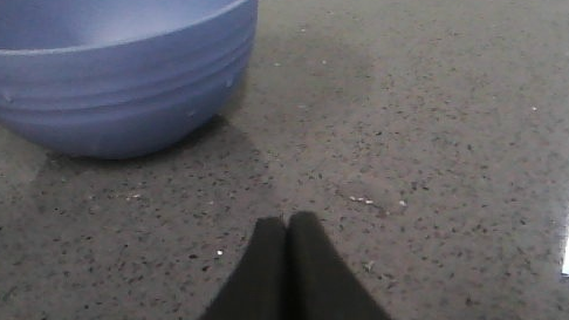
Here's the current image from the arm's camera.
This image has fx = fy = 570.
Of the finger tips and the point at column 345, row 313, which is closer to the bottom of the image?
the point at column 345, row 313
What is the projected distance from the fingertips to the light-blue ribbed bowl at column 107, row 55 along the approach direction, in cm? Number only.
11.0
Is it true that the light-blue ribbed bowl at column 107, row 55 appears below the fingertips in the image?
no
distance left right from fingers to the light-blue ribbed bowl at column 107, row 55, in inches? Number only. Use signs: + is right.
-2.7
